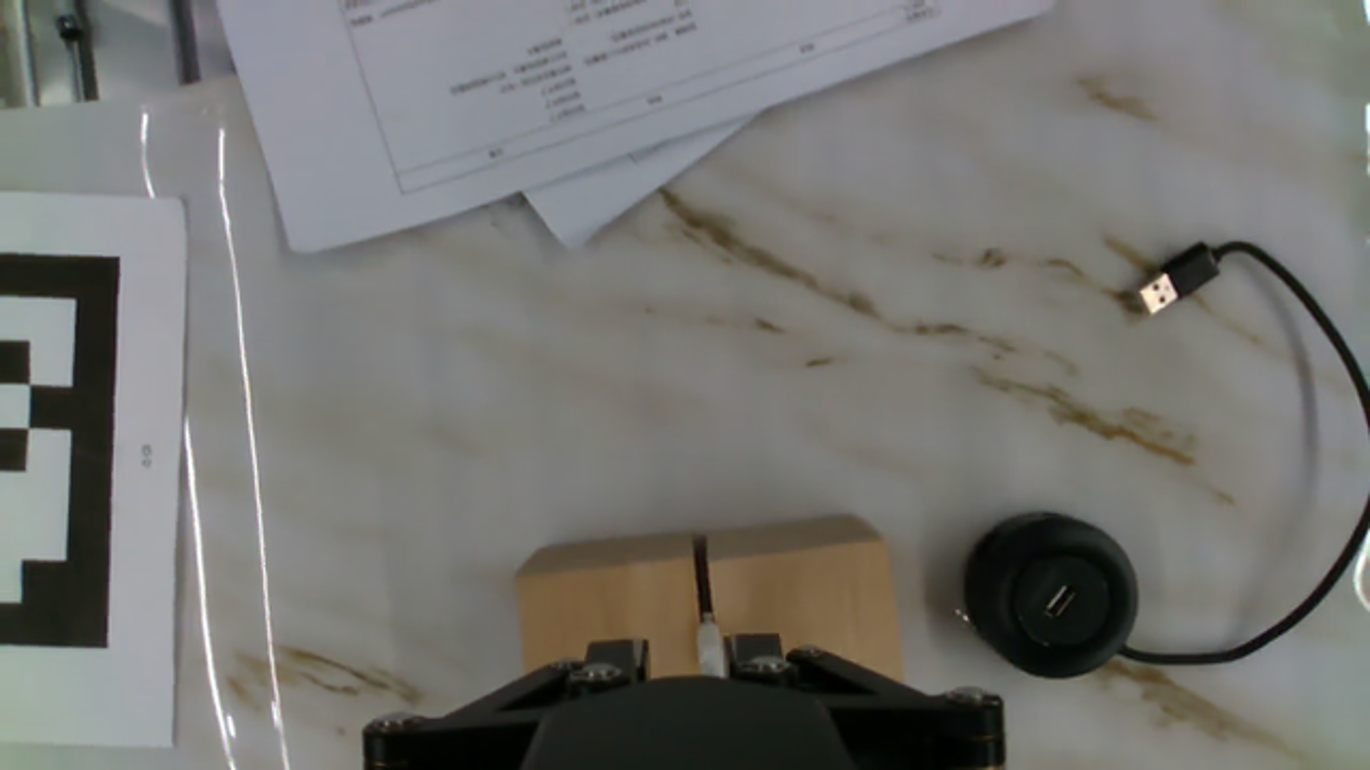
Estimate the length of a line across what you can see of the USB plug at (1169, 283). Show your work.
True size ≈ 3.1 cm
Edges: (1142, 301), (1214, 255)
Size in the image = √((1214 - 1142)² + (301 - 255)²) = 85 px
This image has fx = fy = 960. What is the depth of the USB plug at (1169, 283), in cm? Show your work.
Distance = focal length × true size / size in the image = 960 × 3.1 / 85 = 35.0 cm
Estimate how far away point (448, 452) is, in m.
0.375
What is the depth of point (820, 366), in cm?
37.6
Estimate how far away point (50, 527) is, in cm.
37.3
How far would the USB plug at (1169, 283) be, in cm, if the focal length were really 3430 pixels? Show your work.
Distance = focal length × true size / size in the image = 3430 × 3.1 / 85 = 125.1 cm
